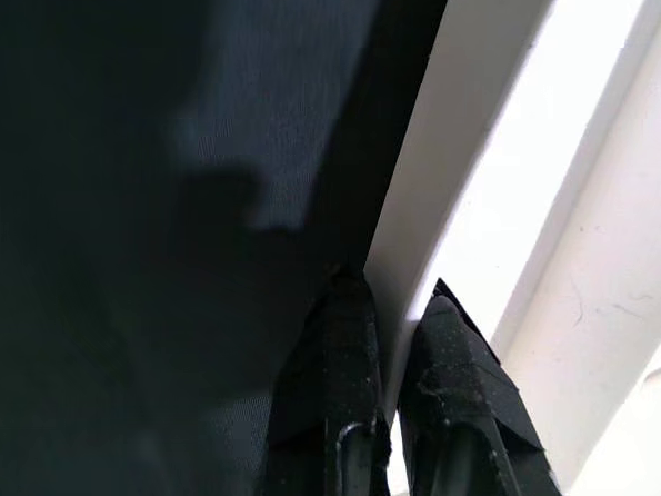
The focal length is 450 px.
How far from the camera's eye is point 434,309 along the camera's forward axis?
7.6 centimetres

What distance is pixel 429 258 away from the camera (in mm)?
72

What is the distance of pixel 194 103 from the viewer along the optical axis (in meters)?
0.098

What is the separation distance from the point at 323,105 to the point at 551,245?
80 millimetres

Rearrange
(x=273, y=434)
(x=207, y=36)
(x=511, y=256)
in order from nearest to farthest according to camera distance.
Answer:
(x=273, y=434)
(x=207, y=36)
(x=511, y=256)

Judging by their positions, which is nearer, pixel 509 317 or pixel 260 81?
pixel 260 81

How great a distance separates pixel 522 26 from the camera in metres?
0.060

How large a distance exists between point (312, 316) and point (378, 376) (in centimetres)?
1.6

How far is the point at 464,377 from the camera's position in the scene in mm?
66

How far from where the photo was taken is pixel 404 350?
0.076m

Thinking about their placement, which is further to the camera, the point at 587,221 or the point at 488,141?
the point at 587,221

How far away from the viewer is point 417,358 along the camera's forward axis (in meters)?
0.071

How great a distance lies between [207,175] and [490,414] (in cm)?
7.8

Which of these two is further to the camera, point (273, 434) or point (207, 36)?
point (207, 36)

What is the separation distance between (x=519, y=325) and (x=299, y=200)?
8.1 centimetres

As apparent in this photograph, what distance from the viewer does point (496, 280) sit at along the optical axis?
0.436 feet

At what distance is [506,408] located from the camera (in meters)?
0.064

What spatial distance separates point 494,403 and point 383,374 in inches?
0.79

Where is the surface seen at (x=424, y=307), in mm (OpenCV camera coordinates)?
(16, 10, 75)

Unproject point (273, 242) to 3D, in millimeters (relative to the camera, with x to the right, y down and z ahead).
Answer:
(-14, -1, 117)

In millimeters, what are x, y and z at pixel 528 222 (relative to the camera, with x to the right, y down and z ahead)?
(56, -7, 127)

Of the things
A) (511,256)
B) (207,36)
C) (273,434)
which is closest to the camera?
(273,434)
